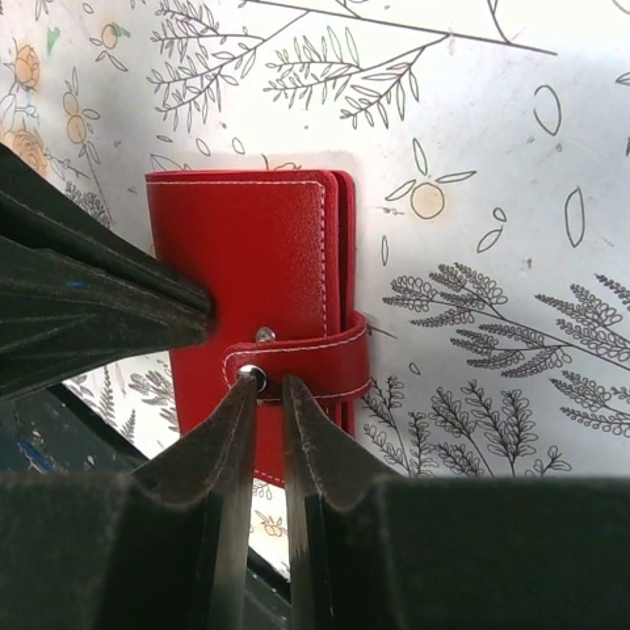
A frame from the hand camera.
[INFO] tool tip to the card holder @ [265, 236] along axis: 3.6 centimetres.
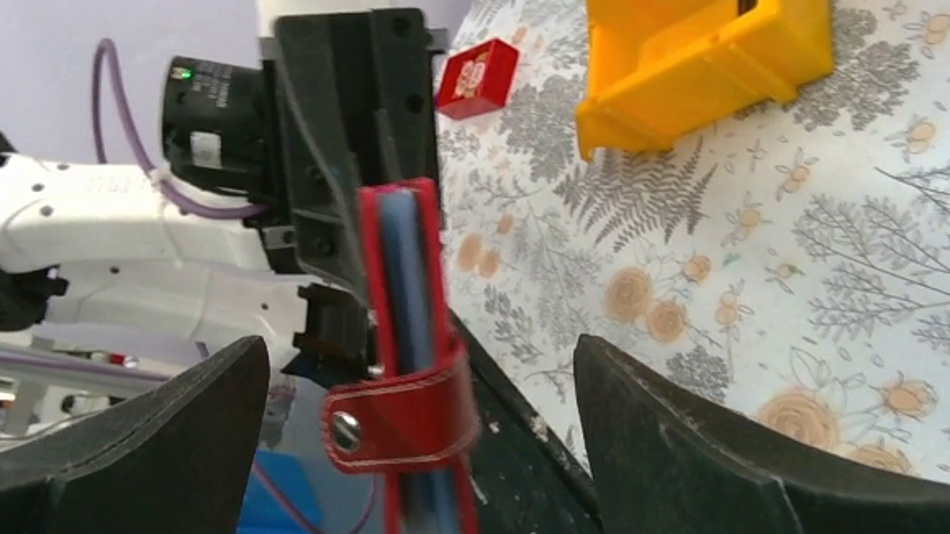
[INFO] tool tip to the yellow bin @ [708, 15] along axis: 34.8 centimetres.
